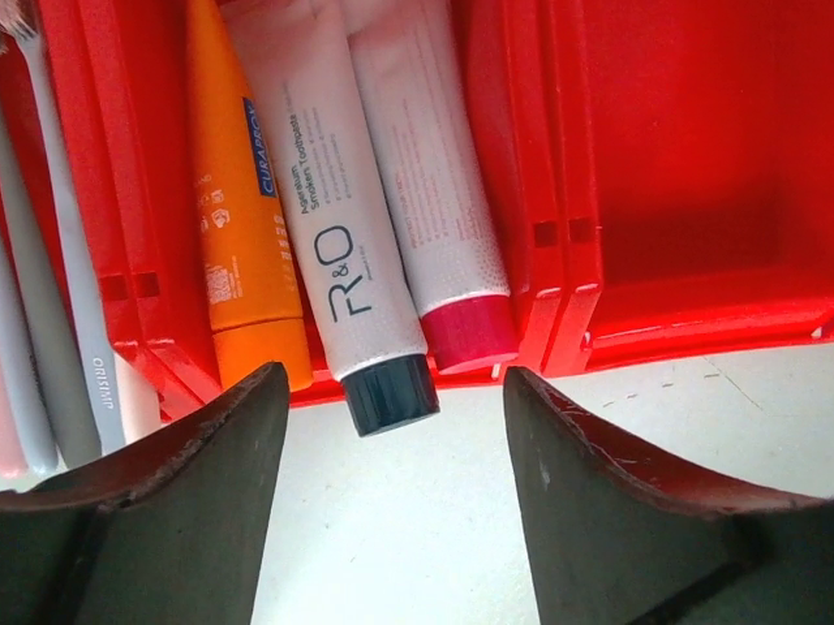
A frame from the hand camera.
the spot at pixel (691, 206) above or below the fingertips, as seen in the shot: above
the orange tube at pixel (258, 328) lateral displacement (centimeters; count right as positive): -4
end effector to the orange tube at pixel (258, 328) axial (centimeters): 2
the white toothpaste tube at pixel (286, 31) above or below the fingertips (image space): above
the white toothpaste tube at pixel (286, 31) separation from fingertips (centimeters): 14
